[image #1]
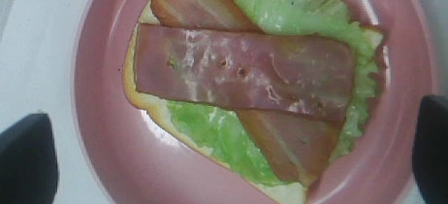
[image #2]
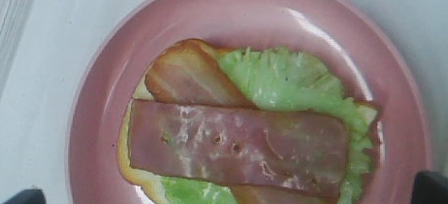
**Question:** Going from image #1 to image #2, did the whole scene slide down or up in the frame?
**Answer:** down

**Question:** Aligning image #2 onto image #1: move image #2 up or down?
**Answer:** up

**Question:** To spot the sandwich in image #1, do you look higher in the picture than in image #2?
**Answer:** yes

